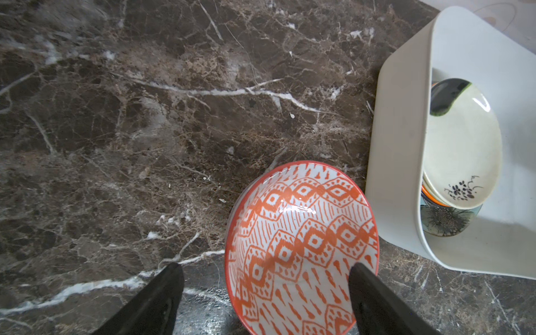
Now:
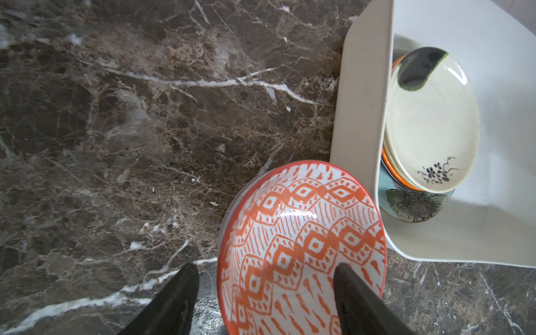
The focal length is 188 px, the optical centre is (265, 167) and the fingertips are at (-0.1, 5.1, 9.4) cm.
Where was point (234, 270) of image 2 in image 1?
[239, 258]
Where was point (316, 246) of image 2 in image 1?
[315, 241]
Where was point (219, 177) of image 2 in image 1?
[227, 177]
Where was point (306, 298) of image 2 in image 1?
[305, 288]
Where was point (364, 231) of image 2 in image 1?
[359, 228]
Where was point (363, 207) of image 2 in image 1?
[358, 205]
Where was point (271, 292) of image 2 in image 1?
[272, 281]
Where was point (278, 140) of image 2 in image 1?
[282, 144]
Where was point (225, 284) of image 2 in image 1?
[232, 265]
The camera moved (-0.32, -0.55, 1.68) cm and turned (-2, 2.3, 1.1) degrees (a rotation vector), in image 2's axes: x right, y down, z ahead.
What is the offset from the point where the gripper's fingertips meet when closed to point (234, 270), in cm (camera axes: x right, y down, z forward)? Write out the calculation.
In image 1: (239, 258)
Lens distortion: small
Corrected for the turn = (239, 258) rotated by (2, -2.3, -1.1) degrees = (233, 251)
Shift in y = 251 - 270 = -19 px
Pixels from centre = 251 - 167 = 84 px
Depth = (focal length × move down - pixels from centre × move ahead) / shift = (188 × (-0.55) - 84 × 1.68) / (-19) = (-103.4 - 141.12) / (-19) = -244.52 / (-19) = 12.9 cm
Right of the camera ≈ -2.1 cm
Down from the camera ≈ 6.7 cm
From the fingertips = (right, down, depth) - fingertips = (-2.1, 6.7, 12.9) - (-0.1, 5.1, 9.4) = (-2.0, 1.6, 3.5) cm
Between the fingers? no
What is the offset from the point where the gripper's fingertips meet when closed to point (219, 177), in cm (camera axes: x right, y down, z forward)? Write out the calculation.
In image 1: (227, 177)
Lens distortion: small
Corrected for the turn = (227, 177) rotated by (2, -2.3, -1.1) degrees = (219, 171)
Shift in y = 171 - 177 = -6 px, too small to triangulate
Depth ≈ 18.0 cm
Right of the camera = (x - centre x) × depth / focal length = (219 - 265) × 18.0 / 188 = -4.4 cm
Down from the camera = (y - centre y) × depth / focal length = (177 - 167) × 18.0 / 188 = 1.0 cm
From the fingertips = (right, down, depth) - fingertips = (-4.4, 1.0, 18.0) - (-0.1, 5.1, 9.4) = (-4.3, -4.1, 8.6) cm
Between the fingers? no
